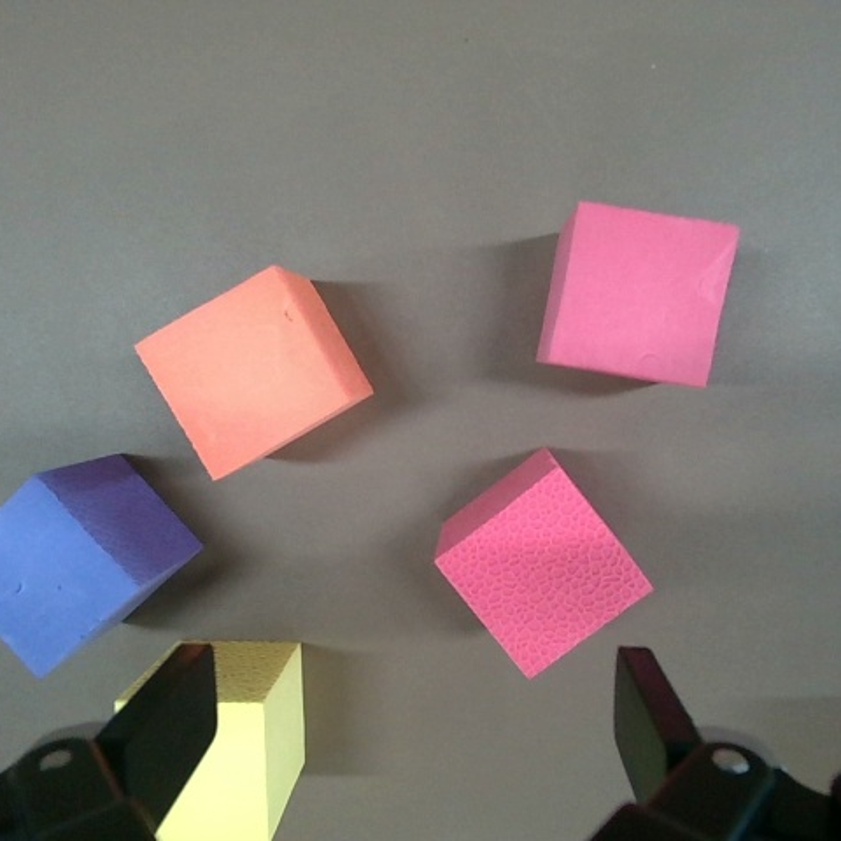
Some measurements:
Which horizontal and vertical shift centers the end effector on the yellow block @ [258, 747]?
0.069 meters left; 0.073 meters down
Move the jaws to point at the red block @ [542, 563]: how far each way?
0.042 meters right; 0.003 meters up
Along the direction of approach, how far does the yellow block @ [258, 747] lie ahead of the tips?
0.098 meters
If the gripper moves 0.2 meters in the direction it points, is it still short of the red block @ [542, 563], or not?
no
